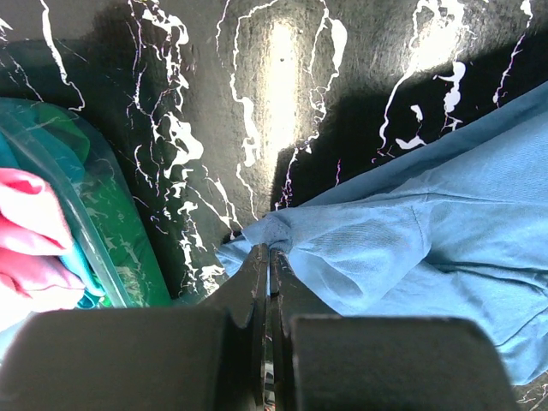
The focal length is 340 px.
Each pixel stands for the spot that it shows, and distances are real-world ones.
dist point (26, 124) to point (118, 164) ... 0.069m
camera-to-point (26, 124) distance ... 0.229m
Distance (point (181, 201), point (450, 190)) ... 0.208m
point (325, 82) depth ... 0.207m
